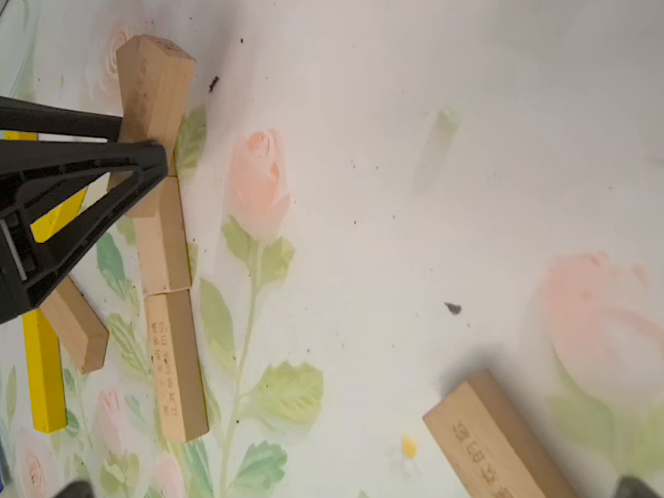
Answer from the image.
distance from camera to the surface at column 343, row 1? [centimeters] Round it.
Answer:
Estimated at 21 centimeters.
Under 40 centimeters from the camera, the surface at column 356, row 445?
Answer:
Yep
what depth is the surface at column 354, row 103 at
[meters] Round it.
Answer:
I'd estimate 0.21 meters.
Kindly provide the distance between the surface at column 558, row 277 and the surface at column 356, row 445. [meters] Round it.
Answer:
I get 0.11 meters.
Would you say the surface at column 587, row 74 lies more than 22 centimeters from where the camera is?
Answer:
Nope
